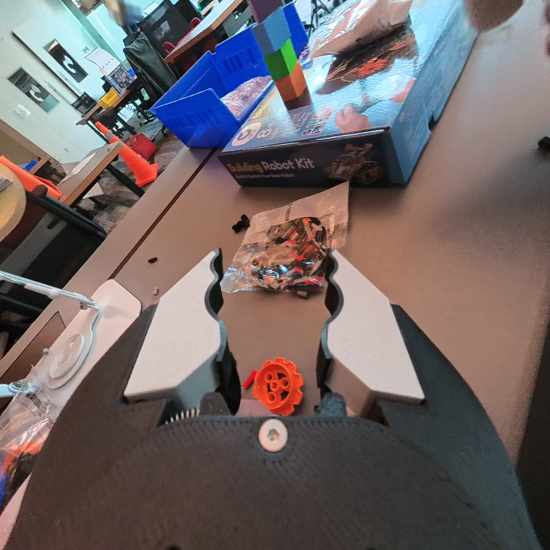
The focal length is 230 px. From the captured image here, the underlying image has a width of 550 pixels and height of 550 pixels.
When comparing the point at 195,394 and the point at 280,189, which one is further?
the point at 280,189

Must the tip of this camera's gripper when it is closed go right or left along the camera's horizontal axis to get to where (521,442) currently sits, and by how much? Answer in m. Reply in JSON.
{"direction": "right", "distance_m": 0.116}

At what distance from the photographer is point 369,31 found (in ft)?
0.802

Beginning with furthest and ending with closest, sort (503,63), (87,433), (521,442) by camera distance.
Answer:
(503,63)
(521,442)
(87,433)

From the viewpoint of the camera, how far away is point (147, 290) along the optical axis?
13.17 inches

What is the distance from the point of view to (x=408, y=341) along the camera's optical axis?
7.5cm

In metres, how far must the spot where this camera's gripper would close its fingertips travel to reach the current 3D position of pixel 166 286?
0.225

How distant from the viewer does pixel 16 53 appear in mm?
4712

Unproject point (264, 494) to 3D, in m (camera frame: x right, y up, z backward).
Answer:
(-0.002, -0.039, -0.041)

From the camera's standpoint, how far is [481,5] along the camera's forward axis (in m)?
0.129

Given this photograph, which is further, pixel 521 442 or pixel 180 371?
pixel 521 442

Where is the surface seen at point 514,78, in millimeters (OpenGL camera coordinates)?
(228, 188, -220)

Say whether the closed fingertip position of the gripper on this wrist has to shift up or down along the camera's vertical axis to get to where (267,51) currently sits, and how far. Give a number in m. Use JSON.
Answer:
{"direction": "up", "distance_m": 0.228}

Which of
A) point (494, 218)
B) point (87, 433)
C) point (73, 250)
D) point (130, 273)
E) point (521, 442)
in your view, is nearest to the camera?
point (87, 433)

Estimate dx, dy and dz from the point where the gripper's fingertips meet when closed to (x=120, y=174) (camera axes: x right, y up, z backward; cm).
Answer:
(-110.8, 70.5, -150.0)

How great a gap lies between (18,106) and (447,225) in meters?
8.216

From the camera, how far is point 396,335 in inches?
3.03

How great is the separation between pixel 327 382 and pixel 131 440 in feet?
0.178

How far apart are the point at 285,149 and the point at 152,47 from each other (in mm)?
4014

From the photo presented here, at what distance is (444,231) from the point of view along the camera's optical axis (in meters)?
0.179

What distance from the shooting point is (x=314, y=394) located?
0.535 feet

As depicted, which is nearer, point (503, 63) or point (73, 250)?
point (503, 63)

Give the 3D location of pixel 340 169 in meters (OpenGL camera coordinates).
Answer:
(0.065, 0.106, -0.231)

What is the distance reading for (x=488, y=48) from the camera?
0.256 metres

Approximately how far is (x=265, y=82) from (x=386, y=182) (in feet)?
1.162

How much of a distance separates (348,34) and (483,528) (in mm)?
369

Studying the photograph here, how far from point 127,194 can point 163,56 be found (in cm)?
168.0
